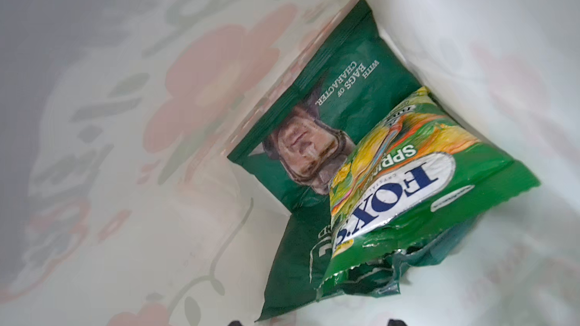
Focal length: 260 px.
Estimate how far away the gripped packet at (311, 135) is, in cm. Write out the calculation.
Real size ≈ 17.2 cm
Opposite edges: (267, 189), (387, 46)
Size in pixels = √((387 - 267)² + (189 - 46)²) = 187 px
Distance = focal length · real size / size in pixels = 260 · 17.2 / 187 = 23.9 cm
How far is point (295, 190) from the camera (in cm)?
28.2
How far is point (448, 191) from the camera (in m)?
0.141
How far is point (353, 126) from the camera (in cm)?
23.8
